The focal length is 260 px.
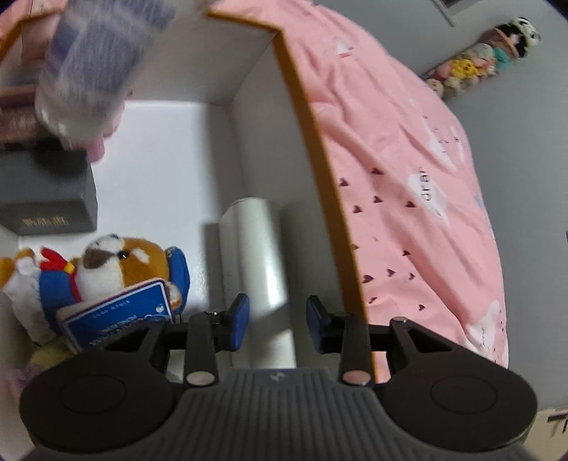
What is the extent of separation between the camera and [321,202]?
0.518 ft

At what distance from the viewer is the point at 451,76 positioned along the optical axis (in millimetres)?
1365

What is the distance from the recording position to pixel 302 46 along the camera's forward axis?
0.826ft

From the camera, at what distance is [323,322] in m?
0.10

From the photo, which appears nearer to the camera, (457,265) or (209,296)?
(209,296)

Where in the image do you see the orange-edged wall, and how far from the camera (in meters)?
(312, 142), 0.158 meters

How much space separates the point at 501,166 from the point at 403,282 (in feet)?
5.74

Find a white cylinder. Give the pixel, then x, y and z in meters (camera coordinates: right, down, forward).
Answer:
(254, 248), at (-0.017, 0.007, 0.179)

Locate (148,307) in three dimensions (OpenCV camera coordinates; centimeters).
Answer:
(-6.9, 3.7, 12.6)

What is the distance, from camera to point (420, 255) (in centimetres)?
35.2

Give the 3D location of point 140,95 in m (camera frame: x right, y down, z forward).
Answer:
(-0.135, -0.139, 0.206)

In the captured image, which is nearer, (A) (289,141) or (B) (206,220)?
(A) (289,141)

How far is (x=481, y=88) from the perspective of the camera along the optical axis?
4.256 feet

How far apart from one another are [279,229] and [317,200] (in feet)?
0.15

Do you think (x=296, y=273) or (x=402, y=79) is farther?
(x=402, y=79)

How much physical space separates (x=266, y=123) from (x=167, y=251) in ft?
0.41

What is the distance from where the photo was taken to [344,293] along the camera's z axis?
14.8cm

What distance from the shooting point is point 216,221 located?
0.23 m

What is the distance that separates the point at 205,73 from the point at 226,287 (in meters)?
0.19
